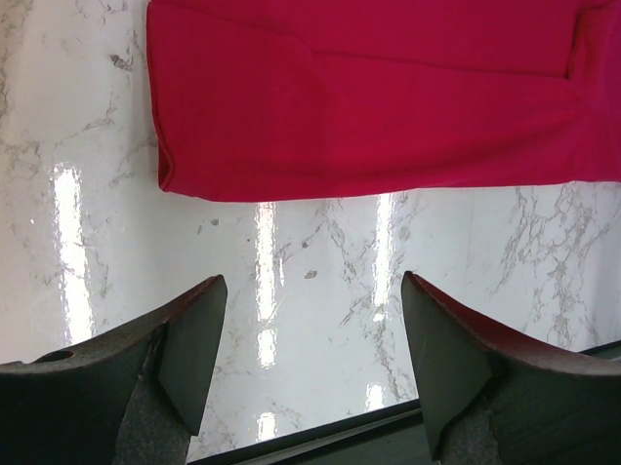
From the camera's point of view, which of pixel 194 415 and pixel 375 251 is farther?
pixel 375 251

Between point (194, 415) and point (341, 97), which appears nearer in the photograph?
point (194, 415)

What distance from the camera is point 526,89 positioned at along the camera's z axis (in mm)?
358

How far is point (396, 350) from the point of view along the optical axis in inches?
13.94

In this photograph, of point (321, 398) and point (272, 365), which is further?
point (321, 398)

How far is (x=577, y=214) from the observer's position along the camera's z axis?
0.433m

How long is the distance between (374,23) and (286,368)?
10.91 inches

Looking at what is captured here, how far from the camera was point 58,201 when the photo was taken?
22.6 cm

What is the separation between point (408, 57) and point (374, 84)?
4.0cm

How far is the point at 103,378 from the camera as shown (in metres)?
0.064

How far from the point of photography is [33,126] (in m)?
0.215

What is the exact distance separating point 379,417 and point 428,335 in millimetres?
289

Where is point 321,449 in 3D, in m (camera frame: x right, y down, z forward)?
(0.010, 0.195, 0.338)

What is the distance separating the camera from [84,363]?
0.066m

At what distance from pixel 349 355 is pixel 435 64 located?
258mm

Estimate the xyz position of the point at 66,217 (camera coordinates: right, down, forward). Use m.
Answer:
(-0.146, -0.009, 0.229)

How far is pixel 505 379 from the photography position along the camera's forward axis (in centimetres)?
6.7

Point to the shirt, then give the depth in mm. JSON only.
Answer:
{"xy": [370, 107], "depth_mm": 295}
